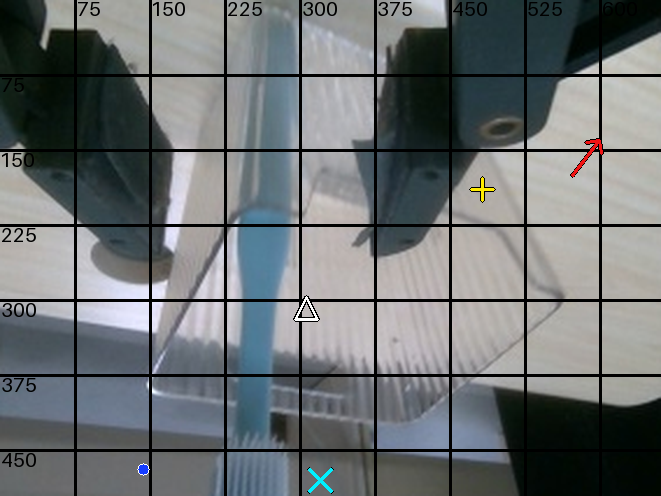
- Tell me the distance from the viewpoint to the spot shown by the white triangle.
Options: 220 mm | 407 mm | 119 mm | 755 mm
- 220 mm
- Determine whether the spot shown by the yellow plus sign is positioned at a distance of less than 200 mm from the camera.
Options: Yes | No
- Yes
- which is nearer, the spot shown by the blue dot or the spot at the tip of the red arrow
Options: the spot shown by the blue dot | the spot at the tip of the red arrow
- the spot at the tip of the red arrow
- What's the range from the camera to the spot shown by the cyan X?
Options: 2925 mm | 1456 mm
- 1456 mm
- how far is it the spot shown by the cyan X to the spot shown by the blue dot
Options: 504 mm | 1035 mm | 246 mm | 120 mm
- 504 mm
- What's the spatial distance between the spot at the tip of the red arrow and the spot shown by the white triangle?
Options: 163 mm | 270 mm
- 163 mm
